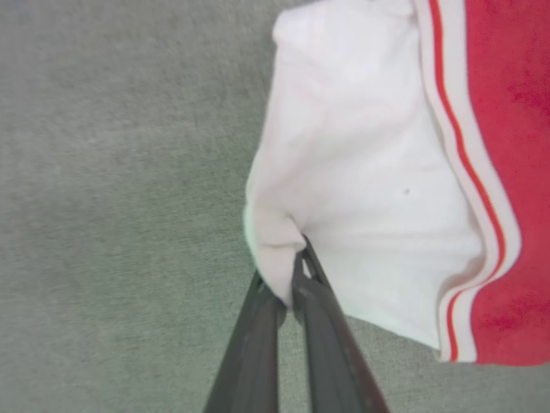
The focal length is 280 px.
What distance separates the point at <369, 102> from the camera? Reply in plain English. The point at <369, 102> is at a depth of 10.1 centimetres.
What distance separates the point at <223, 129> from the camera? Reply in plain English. The point at <223, 129> is at a depth of 12.4 centimetres.
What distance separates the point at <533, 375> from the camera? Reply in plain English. The point at <533, 375> is at a depth of 14.4 centimetres.
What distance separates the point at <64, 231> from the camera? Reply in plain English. The point at <64, 231> is at a depth of 13.3 centimetres.
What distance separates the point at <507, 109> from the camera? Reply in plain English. The point at <507, 109> is at a depth of 10.9 centimetres.
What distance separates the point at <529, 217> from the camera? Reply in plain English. The point at <529, 217> is at a depth of 11.6 centimetres.
